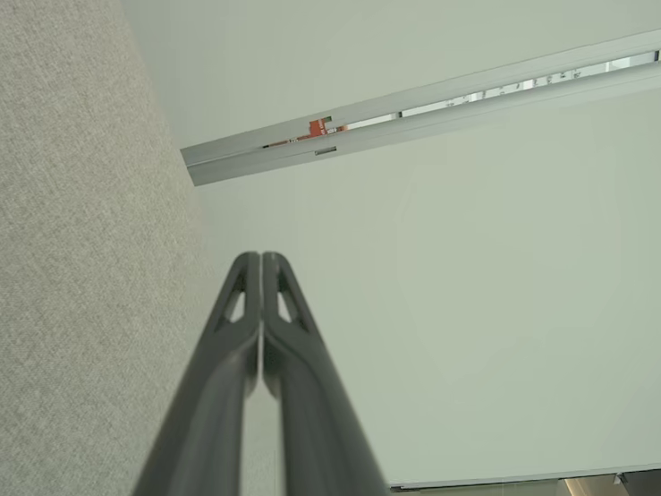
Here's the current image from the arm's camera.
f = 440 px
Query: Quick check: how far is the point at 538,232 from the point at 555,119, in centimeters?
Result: ~20 centimeters
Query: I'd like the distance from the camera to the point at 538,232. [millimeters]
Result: 815 millimeters, roughly.
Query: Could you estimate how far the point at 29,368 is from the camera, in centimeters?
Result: 17 centimeters, roughly.
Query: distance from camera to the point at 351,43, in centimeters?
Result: The point at 351,43 sits about 64 centimeters away.
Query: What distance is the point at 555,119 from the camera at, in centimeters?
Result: I'd estimate 71 centimeters.
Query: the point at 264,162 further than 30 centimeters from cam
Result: Yes.
